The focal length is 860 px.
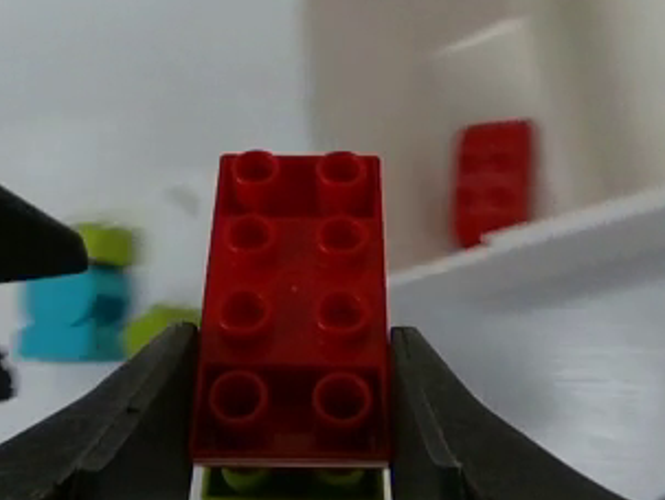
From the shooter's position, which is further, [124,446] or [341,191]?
[341,191]

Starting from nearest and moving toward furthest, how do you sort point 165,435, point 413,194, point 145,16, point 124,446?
1. point 124,446
2. point 165,435
3. point 413,194
4. point 145,16

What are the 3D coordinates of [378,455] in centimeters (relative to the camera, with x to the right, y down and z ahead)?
(0.7, 3.0, 12.8)

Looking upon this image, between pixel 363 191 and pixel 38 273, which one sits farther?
pixel 38 273

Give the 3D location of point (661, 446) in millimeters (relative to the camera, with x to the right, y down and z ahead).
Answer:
(131, 78, 345)

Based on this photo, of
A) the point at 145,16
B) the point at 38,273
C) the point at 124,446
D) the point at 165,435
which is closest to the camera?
the point at 124,446

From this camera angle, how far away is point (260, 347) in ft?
0.45

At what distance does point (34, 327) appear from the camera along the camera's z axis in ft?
1.70

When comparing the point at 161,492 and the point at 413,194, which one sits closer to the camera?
the point at 161,492

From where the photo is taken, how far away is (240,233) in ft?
0.50

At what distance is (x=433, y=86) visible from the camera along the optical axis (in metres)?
0.41

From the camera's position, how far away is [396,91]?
1.262 ft

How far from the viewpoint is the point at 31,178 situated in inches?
23.54

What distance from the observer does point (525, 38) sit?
406 mm

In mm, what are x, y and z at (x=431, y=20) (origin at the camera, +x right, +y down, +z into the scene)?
(45, -105, 394)

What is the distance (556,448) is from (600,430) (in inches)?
0.81

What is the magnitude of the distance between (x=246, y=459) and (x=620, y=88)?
302 millimetres

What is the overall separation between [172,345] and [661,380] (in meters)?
0.27

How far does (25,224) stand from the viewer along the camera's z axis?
276mm

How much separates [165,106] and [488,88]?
0.22 m

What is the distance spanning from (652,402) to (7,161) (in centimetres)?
46.8

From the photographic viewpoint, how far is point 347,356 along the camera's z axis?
0.14 meters

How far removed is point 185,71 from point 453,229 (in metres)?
0.23
